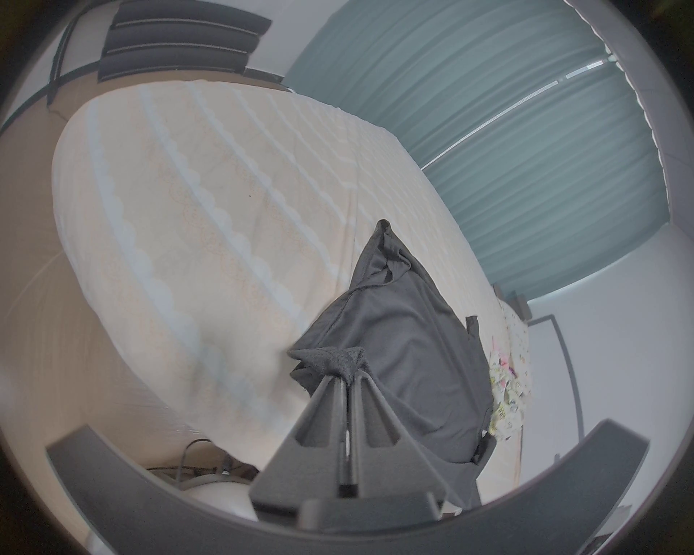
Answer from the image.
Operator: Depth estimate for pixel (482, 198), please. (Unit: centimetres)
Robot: 125.5
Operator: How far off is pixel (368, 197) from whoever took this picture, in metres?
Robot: 0.353
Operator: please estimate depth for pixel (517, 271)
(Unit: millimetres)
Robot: 1414
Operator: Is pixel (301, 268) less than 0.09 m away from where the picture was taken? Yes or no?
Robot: no
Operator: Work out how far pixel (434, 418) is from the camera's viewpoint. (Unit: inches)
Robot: 9.2
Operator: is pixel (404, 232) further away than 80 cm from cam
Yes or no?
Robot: no
